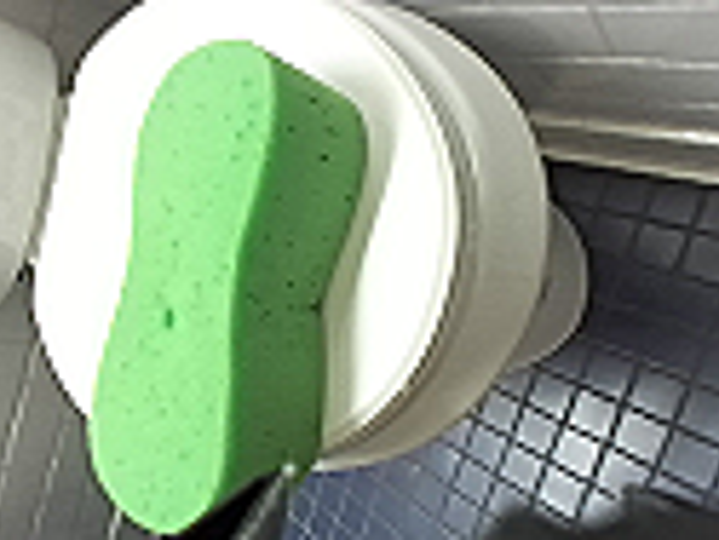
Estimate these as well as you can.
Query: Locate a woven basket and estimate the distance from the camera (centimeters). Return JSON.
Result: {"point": null, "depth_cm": null}
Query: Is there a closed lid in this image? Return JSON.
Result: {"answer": true}
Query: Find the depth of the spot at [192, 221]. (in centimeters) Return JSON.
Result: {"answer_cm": 23.6}
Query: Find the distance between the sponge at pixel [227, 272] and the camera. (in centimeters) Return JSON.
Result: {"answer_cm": 21.7}
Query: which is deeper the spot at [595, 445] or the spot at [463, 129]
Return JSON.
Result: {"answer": "spot at [595, 445]"}
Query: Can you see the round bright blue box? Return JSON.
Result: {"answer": false}
